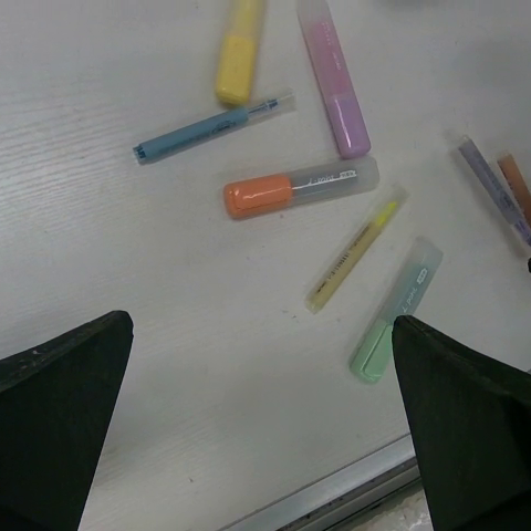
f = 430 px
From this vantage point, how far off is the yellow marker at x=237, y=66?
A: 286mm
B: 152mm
A
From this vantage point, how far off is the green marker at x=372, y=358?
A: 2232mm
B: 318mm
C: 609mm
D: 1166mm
B
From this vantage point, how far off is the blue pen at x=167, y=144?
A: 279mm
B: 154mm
A
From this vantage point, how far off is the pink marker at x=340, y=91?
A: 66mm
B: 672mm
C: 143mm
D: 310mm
D
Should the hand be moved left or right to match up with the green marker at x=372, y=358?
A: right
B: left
A
